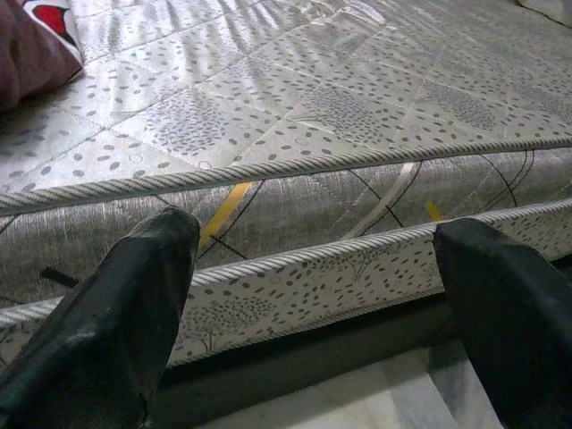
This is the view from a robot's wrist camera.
- Which of these two is further from the camera: the spot at pixel (276, 331), the spot at pixel (355, 145)?
a: the spot at pixel (355, 145)
b: the spot at pixel (276, 331)
- b
- Which is closer to where the photo was taken from, the spot at pixel (533, 205) or the spot at pixel (146, 156)?
a: the spot at pixel (533, 205)
b: the spot at pixel (146, 156)
- b
- Q: distance between the spot at pixel (247, 99) and the spot at pixel (276, 331)?
a: 13.9 cm
b: 41.2 cm
c: 70.9 cm
d: 23.9 cm
- d
- Along the viewing direction, how far away is the spot at pixel (247, 99)?
a: 70.7 cm
b: 35.3 cm
- b
- So how far away from us is the spot at pixel (37, 37) in this picture?
a: 13.8 cm
b: 29.5 cm
- b
